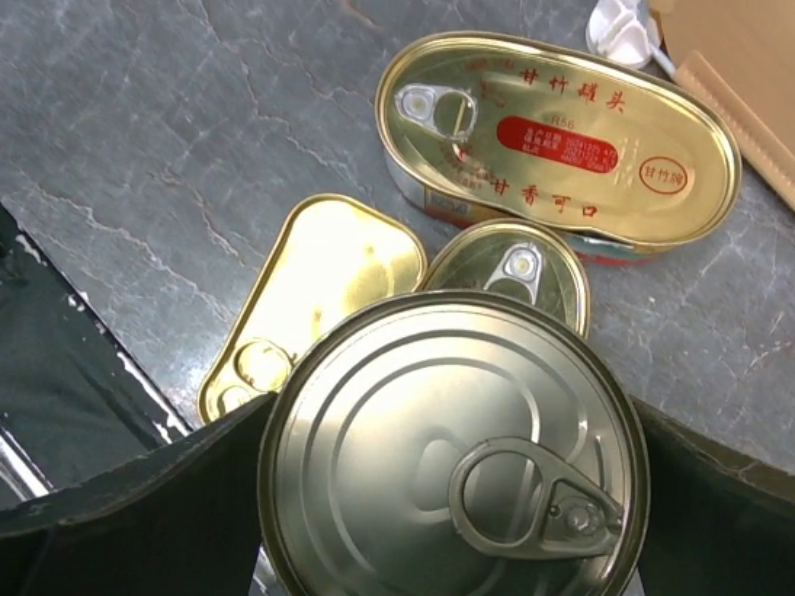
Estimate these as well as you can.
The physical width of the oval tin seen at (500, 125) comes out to 7 cm.
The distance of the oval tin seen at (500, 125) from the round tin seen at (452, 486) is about 17 cm.
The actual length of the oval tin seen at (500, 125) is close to 15 cm.
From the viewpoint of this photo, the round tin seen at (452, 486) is 11 cm away.
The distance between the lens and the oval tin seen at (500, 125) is 23 cm.
